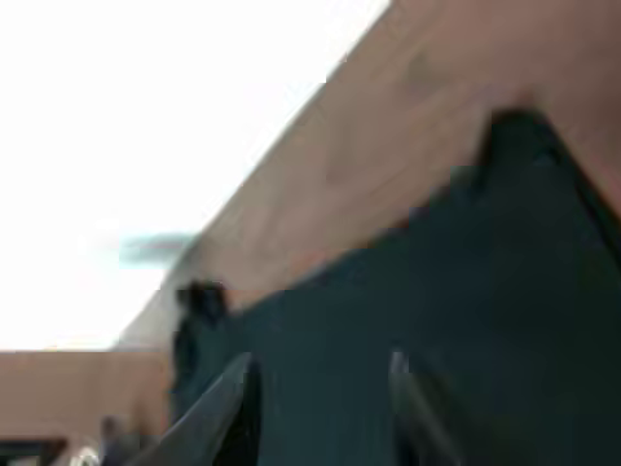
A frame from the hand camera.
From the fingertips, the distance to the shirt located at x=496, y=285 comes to 14 centimeters.
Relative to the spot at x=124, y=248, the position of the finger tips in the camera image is lower.
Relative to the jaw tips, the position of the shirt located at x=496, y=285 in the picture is higher.
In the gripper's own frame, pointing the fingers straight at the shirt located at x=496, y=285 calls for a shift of 8 centimeters right and 4 centimeters down.
